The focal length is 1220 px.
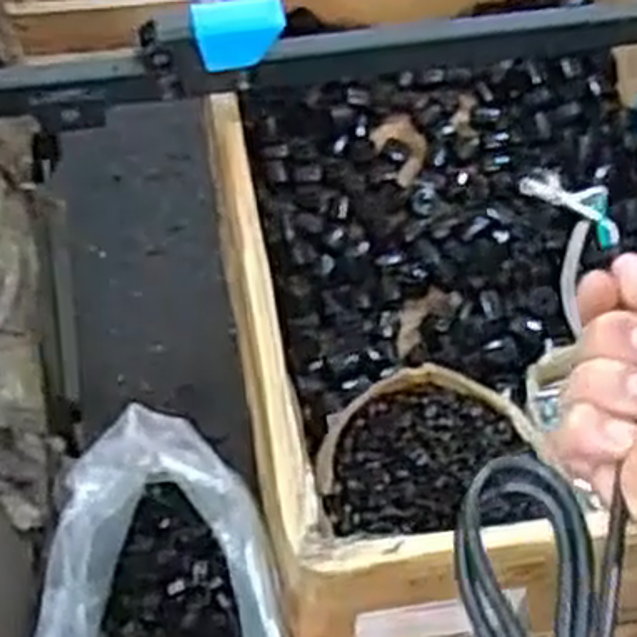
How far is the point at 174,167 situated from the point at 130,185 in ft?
0.137

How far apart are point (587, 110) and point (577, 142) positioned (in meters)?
0.038

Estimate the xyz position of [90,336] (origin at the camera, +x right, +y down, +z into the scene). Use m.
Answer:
(-0.168, 0.013, 0.911)

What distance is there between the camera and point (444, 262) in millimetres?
923

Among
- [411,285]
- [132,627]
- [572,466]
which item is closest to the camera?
[572,466]

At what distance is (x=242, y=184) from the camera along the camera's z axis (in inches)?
29.51

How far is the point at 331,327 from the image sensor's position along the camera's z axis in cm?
88.0

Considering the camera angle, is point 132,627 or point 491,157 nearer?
point 132,627

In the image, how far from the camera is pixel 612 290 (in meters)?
0.493

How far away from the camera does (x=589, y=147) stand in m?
0.944

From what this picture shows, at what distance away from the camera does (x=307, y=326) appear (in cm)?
87.4

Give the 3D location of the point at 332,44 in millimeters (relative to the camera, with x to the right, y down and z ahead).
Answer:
(12, -221, 986)

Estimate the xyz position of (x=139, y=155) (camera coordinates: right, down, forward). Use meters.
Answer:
(-0.148, -0.135, 1.016)

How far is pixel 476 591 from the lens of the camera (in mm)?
446

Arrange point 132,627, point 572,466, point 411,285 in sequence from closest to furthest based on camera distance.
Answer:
point 572,466, point 132,627, point 411,285

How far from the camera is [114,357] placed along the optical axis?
0.905 m

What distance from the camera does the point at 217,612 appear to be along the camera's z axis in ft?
2.438

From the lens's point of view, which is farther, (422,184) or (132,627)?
(422,184)

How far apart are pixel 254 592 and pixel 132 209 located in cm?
40.9

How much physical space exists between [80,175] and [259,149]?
0.151 m

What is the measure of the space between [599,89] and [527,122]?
0.220ft

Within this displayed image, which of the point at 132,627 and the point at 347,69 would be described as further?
the point at 347,69

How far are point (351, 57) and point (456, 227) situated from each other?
168 millimetres
